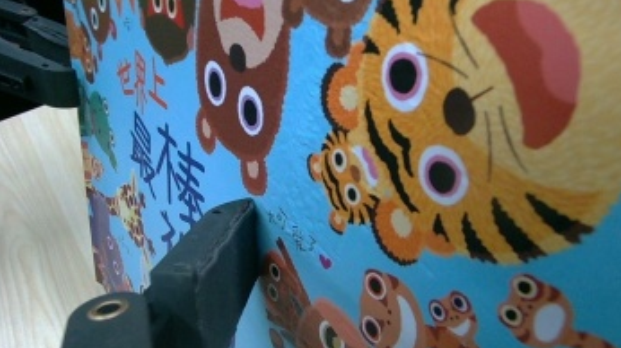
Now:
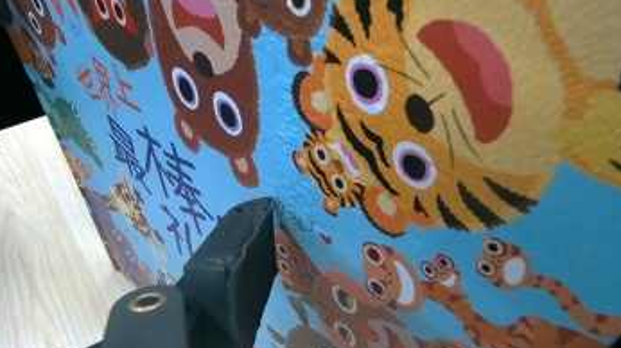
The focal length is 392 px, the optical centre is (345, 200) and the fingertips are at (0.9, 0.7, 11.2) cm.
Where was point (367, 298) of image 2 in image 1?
[357, 341]
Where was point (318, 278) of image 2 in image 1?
[307, 311]
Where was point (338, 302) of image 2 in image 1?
[323, 342]
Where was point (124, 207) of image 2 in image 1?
[125, 211]
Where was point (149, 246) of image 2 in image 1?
[139, 257]
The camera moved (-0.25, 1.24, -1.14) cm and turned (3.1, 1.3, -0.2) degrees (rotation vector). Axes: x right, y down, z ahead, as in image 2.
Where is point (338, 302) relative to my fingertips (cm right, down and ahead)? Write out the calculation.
Match in image 1: (323, 342)
Lens distortion: small
Corrected for the turn = (323, 342) rotated by (-3.1, -1.3, 0.2) degrees = (313, 367)
Parallax in y = 367 - 302 = 65 px
Pixels from centre = 367 - 200 = 167 px
Depth = (focal length · move down - pixels from centre · move ahead) / parallax = (392 · 1.24 - 167 · (-1.14)) / 65 = (486.08 - (-190.38)) / 65 = 676.46 / 65 = 10.4 cm
Right of the camera = (x - centre x) · depth / focal length = (338 - 345) · 10.4 / 392 = -0.2 cm
Down from the camera = (y - centre y) · depth / focal length = (302 - 200) · 10.4 / 392 = 2.7 cm
From the fingertips = (right, down, depth) - fingertips = (-0.2, 2.7, 10.4) - (0.9, 0.7, 11.2) = (-1.1, 2.0, -0.8) cm
Between the fingers? maybe
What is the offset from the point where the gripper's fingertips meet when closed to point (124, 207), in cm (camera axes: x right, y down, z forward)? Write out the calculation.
Match in image 1: (125, 211)
Lens distortion: small
Corrected for the turn = (125, 211) rotated by (-3.1, -1.3, 0.2) degrees = (112, 232)
Parallax in y = 232 - 207 = 25 px
Pixels from centre = 232 - 200 = 32 px
Depth = (focal length · move down - pixels from centre · move ahead) / parallax = (392 · 1.24 - 32 · (-1.14)) / 25 = (486.08 - (-36.48)) / 25 = 522.56 / 25 = 20.9 cm
Right of the camera = (x - centre x) · depth / focal length = (124 - 345) · 20.9 / 392 = -11.8 cm
Down from the camera = (y - centre y) · depth / focal length = (207 - 200) · 20.9 / 392 = 0.4 cm
From the fingertips = (right, down, depth) - fingertips = (-11.8, 0.4, 20.9) - (0.9, 0.7, 11.2) = (-12.7, -0.3, 9.7) cm
Between the fingers? no
